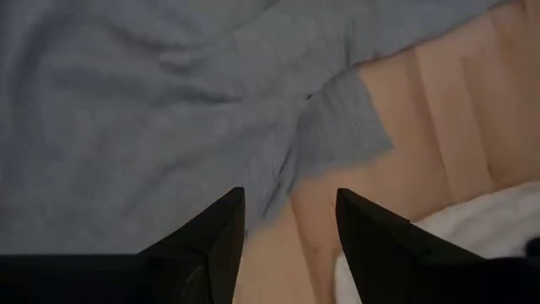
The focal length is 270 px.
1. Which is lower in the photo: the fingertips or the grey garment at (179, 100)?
the fingertips
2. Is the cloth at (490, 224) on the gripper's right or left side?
right
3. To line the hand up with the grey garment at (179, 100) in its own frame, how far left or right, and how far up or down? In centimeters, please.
left by 7.5 cm, up by 2.6 cm
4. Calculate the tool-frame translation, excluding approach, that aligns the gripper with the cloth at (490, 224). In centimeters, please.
right by 18.9 cm, down by 8.9 cm
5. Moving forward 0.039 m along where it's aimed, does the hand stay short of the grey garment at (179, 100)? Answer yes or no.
yes
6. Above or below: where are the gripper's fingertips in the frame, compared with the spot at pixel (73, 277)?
above
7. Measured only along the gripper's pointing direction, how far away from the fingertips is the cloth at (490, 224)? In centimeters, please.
11.5 cm
